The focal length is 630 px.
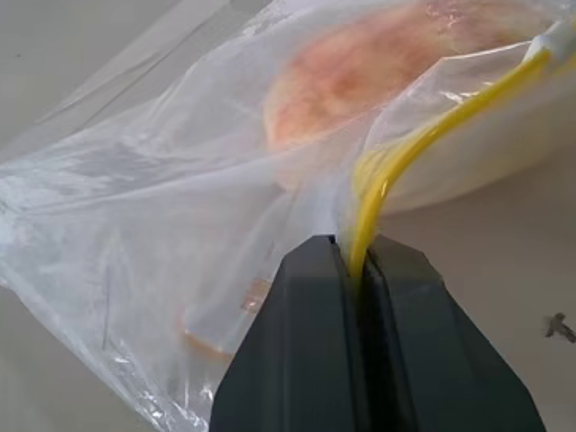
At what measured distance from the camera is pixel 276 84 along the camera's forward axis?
0.203 m

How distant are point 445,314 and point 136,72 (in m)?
0.251

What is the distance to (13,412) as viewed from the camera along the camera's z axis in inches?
7.30

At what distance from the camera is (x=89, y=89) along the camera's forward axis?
0.294 meters

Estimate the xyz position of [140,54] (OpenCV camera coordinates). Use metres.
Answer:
(-0.072, -0.079, 0.305)

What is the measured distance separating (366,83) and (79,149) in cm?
13.3

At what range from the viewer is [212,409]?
0.066 metres

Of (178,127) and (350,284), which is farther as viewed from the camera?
(178,127)

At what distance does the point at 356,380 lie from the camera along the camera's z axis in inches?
2.58

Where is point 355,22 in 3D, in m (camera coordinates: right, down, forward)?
(0.021, -0.061, 0.199)

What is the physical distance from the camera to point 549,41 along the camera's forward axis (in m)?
0.111

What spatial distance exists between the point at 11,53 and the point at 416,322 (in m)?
0.342

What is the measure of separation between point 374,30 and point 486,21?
3.2cm

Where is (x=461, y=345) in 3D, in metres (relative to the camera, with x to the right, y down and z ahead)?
(0.019, 0.014, 0.069)

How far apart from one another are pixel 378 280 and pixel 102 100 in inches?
9.20

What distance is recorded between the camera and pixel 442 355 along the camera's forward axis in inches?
2.65

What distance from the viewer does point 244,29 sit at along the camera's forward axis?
27.8cm

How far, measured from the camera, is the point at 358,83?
17.7 cm

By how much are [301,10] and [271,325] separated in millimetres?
189
